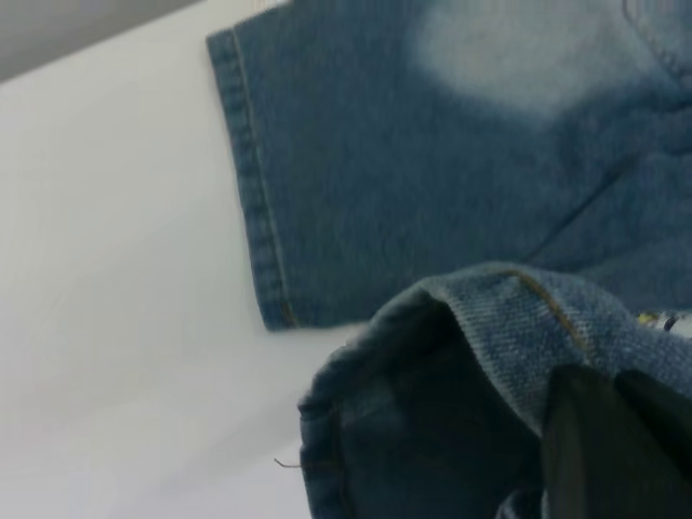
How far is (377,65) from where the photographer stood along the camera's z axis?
38.6 centimetres

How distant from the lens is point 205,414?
0.341 metres

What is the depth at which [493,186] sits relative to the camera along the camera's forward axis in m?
0.356

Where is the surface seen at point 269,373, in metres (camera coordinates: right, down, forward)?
(-0.044, 0.056, 0.346)

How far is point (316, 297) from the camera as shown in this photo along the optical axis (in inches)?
13.61

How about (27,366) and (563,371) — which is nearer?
(563,371)

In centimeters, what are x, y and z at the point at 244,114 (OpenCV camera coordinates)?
(-6.2, -8.8, 38.1)

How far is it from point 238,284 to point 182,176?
7.5 centimetres

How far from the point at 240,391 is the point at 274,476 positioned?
0.150ft

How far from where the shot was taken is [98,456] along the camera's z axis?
1.112 feet

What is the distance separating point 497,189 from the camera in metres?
0.356

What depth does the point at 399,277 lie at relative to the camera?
13.61 inches

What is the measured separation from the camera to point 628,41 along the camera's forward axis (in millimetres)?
381

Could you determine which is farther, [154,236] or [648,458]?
[154,236]

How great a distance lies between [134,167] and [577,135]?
9.89 inches

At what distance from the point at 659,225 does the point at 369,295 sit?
15.3 cm

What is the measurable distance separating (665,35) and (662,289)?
15.4 cm

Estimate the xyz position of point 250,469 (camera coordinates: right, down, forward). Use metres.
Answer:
(-0.051, 0.101, 0.332)

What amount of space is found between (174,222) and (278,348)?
9.5 centimetres

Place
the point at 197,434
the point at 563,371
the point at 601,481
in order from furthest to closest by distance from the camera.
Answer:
the point at 197,434
the point at 563,371
the point at 601,481

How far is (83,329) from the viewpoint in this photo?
1.181 feet

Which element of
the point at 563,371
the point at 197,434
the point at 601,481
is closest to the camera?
the point at 601,481

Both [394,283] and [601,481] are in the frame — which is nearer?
[601,481]
